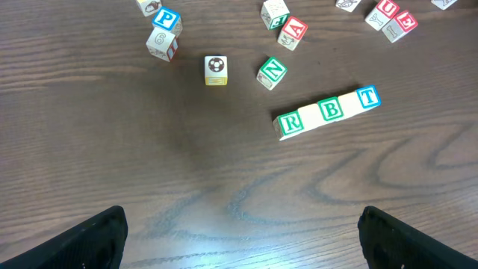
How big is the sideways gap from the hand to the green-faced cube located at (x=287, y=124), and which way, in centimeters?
Right: 6.1cm
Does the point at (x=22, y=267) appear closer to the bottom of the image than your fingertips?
Yes
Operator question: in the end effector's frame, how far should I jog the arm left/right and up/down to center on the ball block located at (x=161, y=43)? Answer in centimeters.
Left: 10.6cm, then up: 3.9cm
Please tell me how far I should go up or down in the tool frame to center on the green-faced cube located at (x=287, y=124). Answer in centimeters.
Down: 5.6cm
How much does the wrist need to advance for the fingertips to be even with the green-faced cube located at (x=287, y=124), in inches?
8.7in
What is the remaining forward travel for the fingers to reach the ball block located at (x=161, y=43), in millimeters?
273mm
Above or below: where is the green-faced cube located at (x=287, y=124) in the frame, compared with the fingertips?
Above
